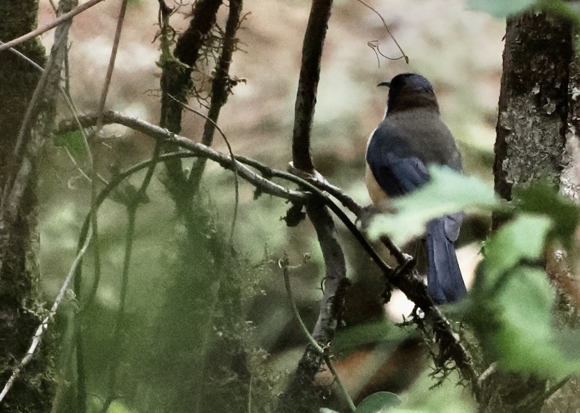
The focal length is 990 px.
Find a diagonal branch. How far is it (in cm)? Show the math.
Location: (302, 198)
Edge pixels: (93, 113), (476, 372)
Size in the image = sqrt((476 - 93)^2 + (372 - 113)^2) = 462 px
True size ≈ 29.2 cm
Distance = focal length * true size / size in the image = 990 * 29.2 / 462 = 62.6 cm
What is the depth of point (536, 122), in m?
0.607
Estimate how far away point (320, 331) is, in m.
0.618
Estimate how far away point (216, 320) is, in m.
0.609
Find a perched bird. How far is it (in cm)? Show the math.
Location: (409, 170)
Edge pixels: (395, 77), (447, 301)
Size in the image = sqrt((447 - 395)^2 + (301 - 77)^2) = 230 px
True size ≈ 17.9 cm
Distance = focal length * true size / size in the image = 990 * 17.9 / 230 = 77.0 cm
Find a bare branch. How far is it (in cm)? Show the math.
Location: (191, 147)
Edge pixels: (60, 122), (307, 195)
Size in the image = sqrt((307 - 60)^2 + (195 - 122)^2) = 258 px
True size ≈ 15.7 cm
Distance = focal length * true size / size in the image = 990 * 15.7 / 258 = 60.2 cm
